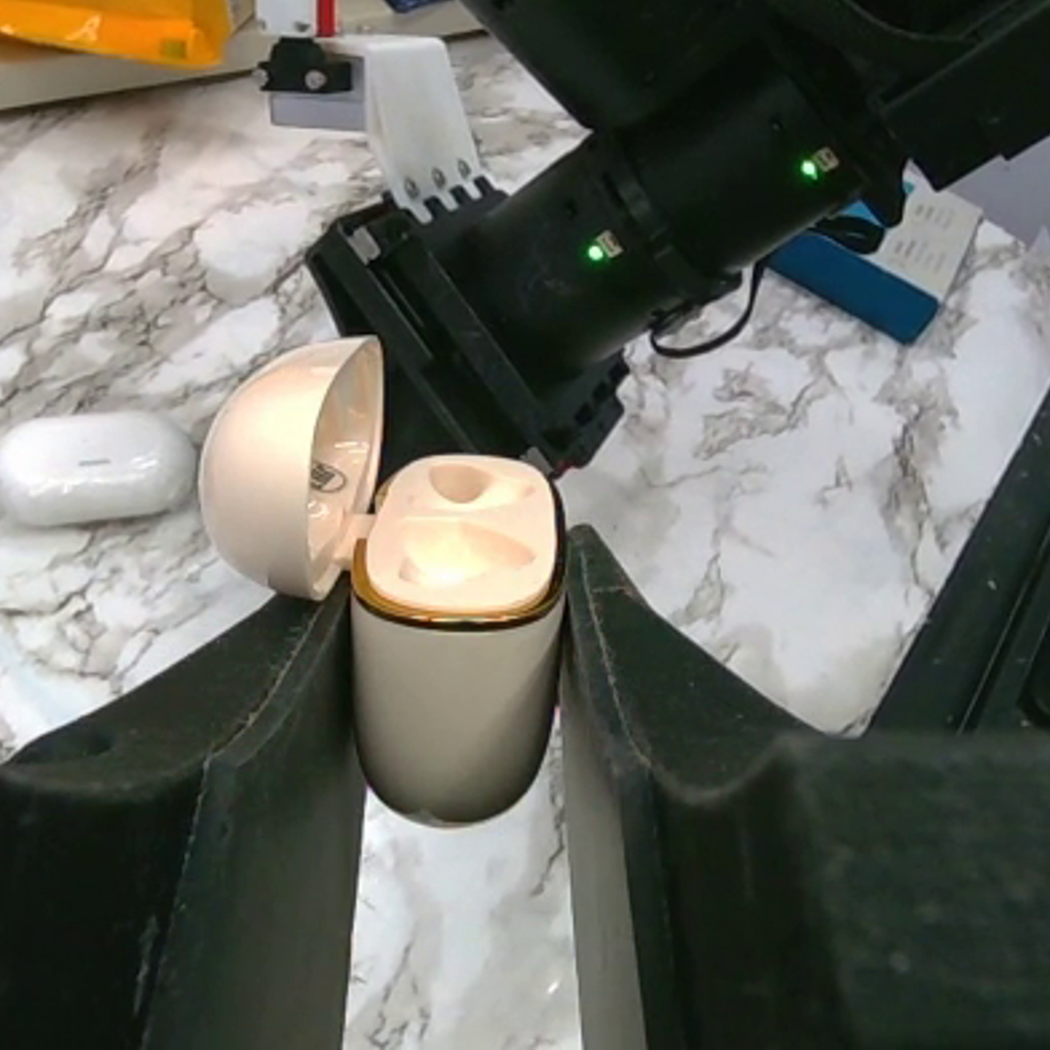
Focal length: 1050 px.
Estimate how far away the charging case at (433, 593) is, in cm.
11.2
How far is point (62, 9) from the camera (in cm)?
45.4
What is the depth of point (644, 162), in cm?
26.6
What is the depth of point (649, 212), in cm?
26.9
